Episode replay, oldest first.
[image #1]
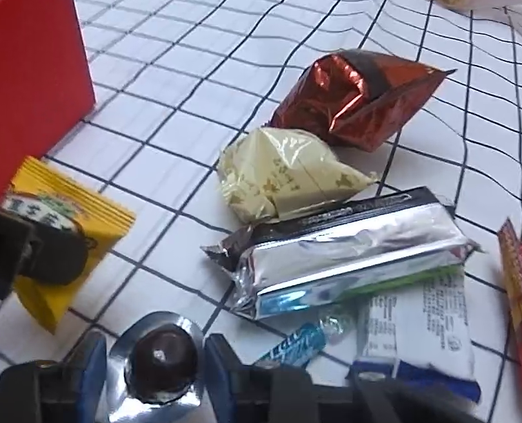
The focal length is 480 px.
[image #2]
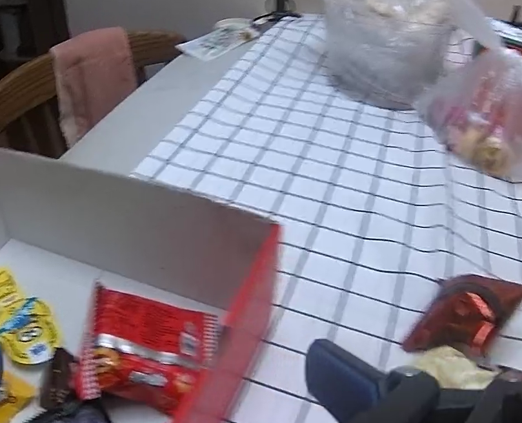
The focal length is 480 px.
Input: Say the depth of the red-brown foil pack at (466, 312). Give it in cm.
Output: 33.7
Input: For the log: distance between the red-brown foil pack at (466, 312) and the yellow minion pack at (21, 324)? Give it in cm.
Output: 35.1
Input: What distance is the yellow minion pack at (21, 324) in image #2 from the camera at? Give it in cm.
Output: 34.4
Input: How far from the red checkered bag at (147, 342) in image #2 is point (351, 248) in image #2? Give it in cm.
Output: 22.5
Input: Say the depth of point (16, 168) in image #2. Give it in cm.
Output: 37.6
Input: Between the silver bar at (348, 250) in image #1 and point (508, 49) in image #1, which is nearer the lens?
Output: silver bar at (348, 250) in image #1
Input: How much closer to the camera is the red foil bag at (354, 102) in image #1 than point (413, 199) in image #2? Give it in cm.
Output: 28.9
